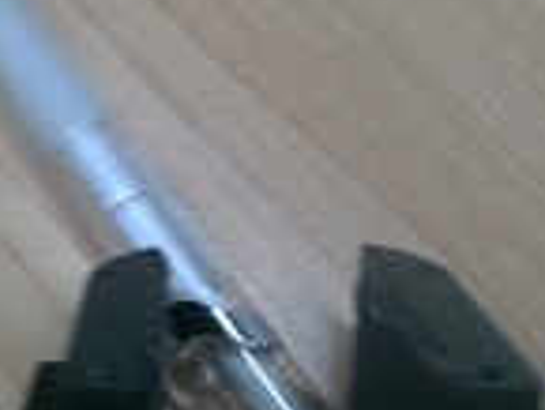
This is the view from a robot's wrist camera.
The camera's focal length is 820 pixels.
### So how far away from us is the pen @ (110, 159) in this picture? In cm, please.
The pen @ (110, 159) is at a depth of 12.7 centimetres.

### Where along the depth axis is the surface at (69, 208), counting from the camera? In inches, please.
From the lens, the surface at (69, 208) is about 4.8 inches away.

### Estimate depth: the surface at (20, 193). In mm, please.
The depth of the surface at (20, 193) is 123 millimetres.

